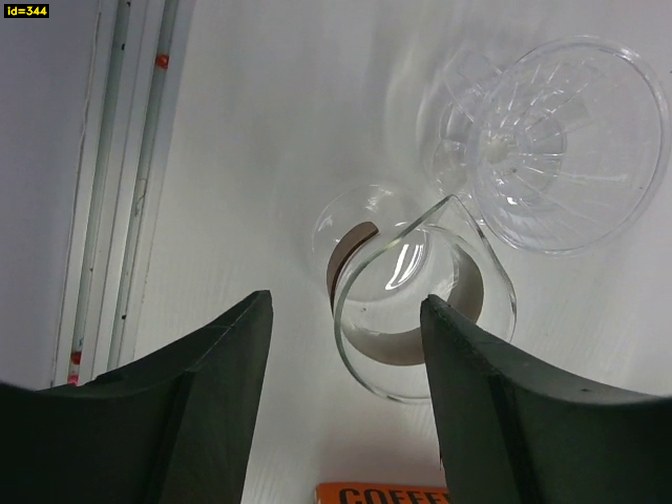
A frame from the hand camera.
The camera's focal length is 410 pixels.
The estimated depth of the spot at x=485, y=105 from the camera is 26.8 centimetres.
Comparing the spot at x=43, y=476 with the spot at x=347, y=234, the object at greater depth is the spot at x=347, y=234.
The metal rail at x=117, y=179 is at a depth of 27.1 centimetres.
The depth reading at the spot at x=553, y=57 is 26.4 centimetres.
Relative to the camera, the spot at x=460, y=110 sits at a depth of 26.7 centimetres.
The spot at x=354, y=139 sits 26.5 centimetres from the camera.
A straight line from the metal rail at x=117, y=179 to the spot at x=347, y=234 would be 15.8 centimetres long.
